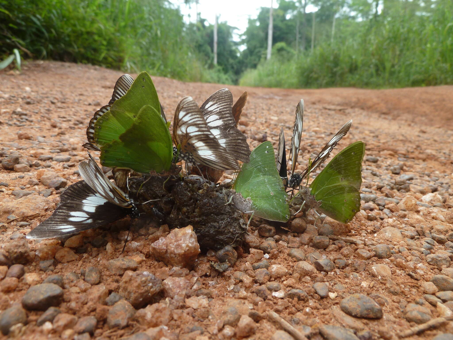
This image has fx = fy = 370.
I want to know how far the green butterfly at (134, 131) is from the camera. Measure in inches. Roughly 6.5 inches from the viewpoint.
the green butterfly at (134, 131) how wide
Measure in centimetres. About 3.6 centimetres, judging by the image.
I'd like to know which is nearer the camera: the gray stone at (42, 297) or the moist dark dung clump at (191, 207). Closer: the gray stone
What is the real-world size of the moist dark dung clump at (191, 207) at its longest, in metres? Best guess, 0.065 metres.
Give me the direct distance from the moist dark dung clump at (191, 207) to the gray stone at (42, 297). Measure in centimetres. roughly 7.7 centimetres
